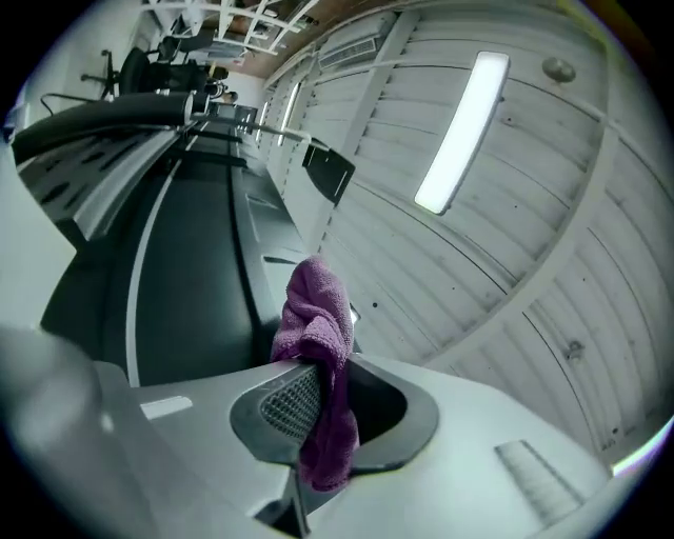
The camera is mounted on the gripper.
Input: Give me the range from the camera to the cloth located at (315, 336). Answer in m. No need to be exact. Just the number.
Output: 0.1
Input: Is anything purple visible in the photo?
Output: Yes
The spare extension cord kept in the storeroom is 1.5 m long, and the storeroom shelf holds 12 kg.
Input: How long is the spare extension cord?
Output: 1.5 m
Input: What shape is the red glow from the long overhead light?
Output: The glow is white, not red; it's a long bar
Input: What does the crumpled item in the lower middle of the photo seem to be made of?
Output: Soft, fuzzy fabric
